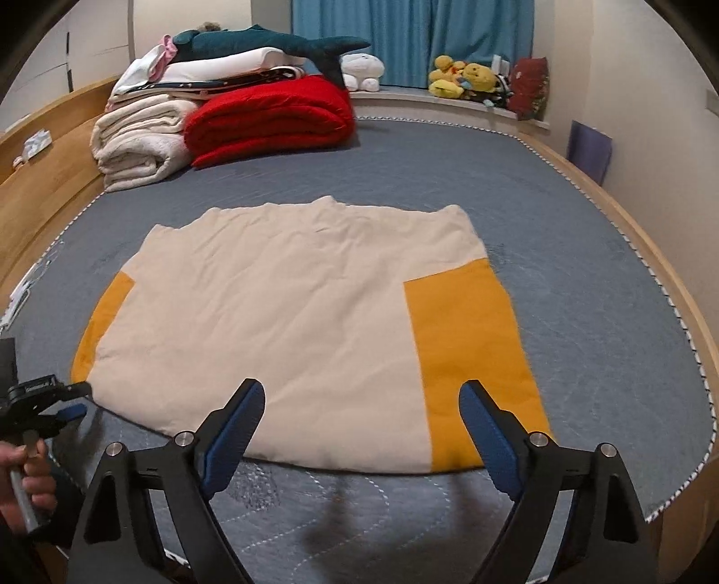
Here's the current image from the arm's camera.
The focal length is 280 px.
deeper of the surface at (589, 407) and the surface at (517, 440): the surface at (589, 407)
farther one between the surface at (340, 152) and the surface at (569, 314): the surface at (340, 152)
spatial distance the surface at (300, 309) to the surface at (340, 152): 0.657m
